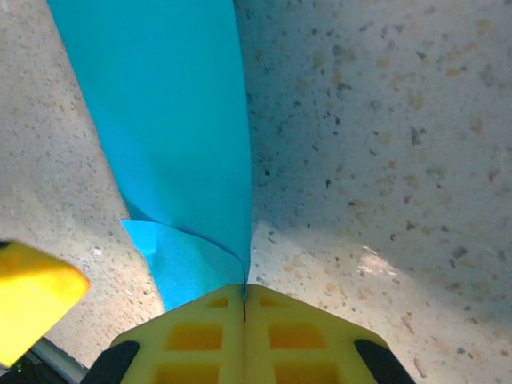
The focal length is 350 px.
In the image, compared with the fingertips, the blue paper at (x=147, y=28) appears higher.
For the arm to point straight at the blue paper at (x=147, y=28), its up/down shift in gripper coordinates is 0.064m up.
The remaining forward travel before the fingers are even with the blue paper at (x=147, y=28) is 0.067m.
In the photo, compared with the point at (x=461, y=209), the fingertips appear lower.
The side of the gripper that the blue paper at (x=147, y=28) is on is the left.
